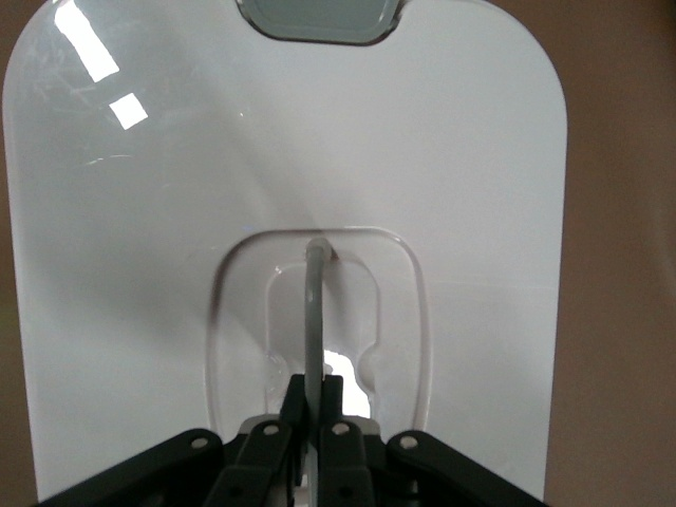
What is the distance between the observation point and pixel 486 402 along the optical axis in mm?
192

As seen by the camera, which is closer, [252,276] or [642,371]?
[252,276]

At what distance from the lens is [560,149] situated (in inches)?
7.13

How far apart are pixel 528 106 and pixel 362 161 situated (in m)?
0.08

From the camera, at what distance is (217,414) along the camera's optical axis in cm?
18.2

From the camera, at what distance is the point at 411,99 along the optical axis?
0.17 metres

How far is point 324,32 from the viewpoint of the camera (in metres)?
0.17

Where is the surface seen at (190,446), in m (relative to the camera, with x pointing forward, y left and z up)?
(0.108, 0.040, -0.050)

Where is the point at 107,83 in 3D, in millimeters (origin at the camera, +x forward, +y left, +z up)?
(154, 89, 66)

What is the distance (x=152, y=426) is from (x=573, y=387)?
0.53 meters

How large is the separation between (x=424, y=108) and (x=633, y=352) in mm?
506

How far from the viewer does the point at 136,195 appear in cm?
16.5

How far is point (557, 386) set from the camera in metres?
0.52

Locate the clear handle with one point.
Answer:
(313,306)

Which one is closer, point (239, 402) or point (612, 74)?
point (239, 402)

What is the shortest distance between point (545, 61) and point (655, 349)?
0.49 meters

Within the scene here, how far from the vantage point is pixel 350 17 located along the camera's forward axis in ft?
0.55

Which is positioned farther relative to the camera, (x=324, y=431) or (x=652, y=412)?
(x=652, y=412)
